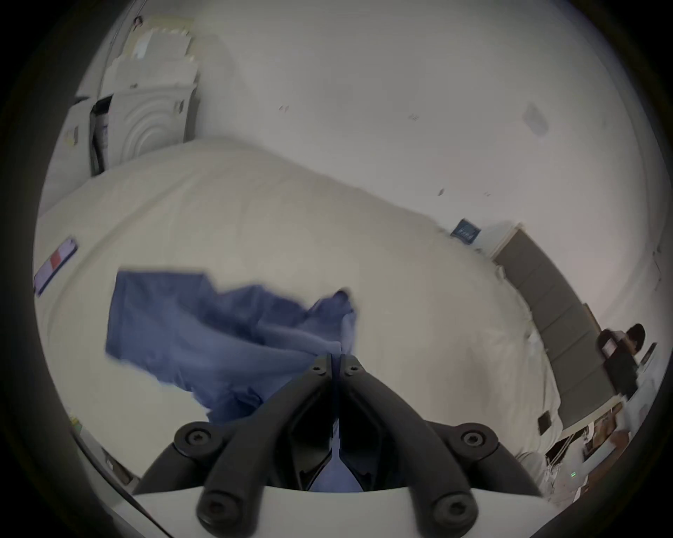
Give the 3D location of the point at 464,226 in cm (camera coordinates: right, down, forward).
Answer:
(81.4, -27.3, 108.0)

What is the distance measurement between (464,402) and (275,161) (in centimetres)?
112.0

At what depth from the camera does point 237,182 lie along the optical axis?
1.806 feet

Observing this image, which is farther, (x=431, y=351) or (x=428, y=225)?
(x=428, y=225)

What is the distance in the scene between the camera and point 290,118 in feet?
2.759

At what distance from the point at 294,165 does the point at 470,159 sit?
95.9 cm

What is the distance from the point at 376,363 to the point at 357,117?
1.055 meters

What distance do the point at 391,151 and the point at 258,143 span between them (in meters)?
0.744

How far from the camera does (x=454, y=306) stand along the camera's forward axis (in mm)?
514

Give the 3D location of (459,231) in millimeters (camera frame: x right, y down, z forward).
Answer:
(786, -246, 1105)

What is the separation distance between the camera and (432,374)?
1.091 ft

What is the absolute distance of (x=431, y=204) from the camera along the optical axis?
103.6 centimetres

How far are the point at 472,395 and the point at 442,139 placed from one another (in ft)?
3.636

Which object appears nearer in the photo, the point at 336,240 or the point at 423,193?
the point at 336,240

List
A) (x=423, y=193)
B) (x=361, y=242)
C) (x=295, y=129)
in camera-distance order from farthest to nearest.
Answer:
1. (x=423, y=193)
2. (x=295, y=129)
3. (x=361, y=242)

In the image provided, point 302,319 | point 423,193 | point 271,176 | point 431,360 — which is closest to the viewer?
point 302,319

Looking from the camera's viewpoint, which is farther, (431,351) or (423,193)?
(423,193)

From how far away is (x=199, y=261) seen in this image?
1.015 ft

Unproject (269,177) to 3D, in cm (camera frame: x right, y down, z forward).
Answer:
(-25.2, -34.4, 66.2)

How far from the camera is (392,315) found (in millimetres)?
404

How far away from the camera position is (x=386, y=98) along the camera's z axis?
2.373ft

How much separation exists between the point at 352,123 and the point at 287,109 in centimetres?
35.8

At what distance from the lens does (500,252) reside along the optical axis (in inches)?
40.71
